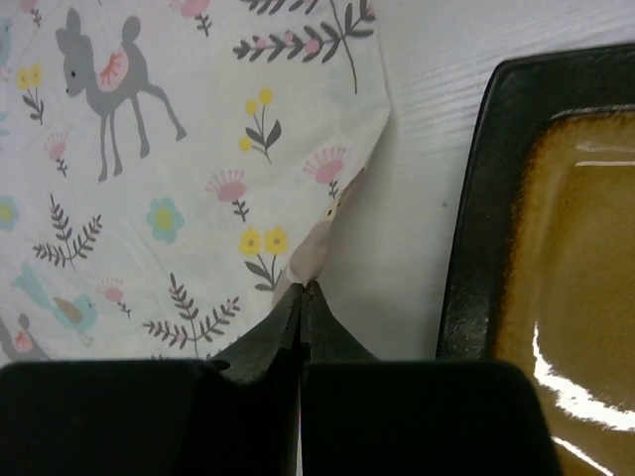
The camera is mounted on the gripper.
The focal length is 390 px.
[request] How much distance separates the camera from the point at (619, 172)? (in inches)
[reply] about 5.5 inches
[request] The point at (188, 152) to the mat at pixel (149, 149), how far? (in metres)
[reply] about 0.029 metres
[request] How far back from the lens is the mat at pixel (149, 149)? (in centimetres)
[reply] about 23.4 centimetres
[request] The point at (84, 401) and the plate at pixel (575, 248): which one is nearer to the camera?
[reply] the point at (84, 401)
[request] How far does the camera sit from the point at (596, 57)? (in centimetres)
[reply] about 13.0 centimetres
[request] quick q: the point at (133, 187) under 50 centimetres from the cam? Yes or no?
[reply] yes
